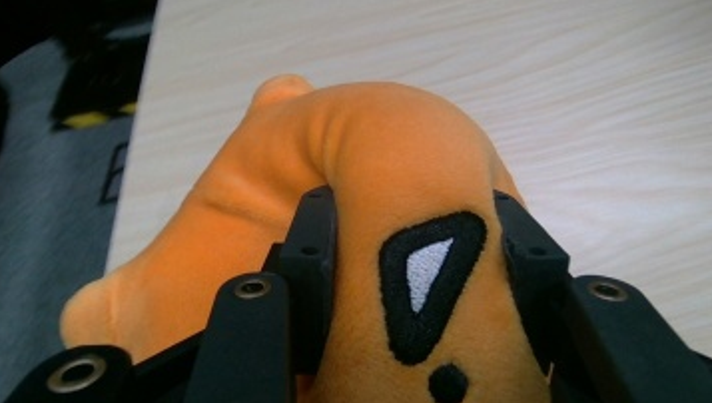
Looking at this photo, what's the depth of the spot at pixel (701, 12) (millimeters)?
259 mm
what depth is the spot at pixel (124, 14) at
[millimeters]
1440 mm
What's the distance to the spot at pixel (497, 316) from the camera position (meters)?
0.079 m
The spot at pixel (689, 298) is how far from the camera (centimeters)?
17.0 cm
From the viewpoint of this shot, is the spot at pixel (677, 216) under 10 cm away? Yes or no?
no
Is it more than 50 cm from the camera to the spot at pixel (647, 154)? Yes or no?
no
